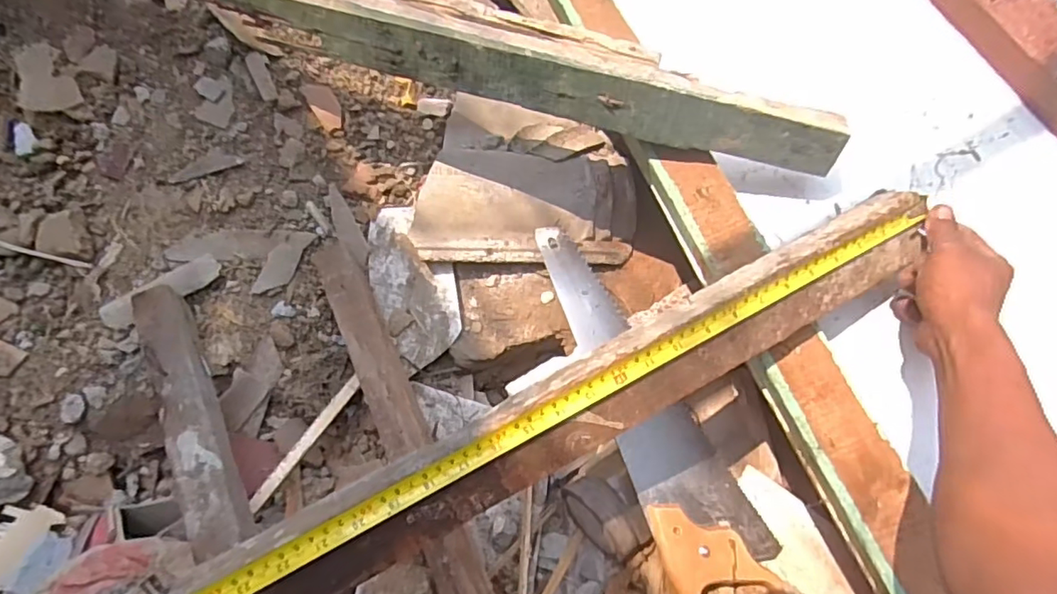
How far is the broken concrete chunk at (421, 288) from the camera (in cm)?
69.8
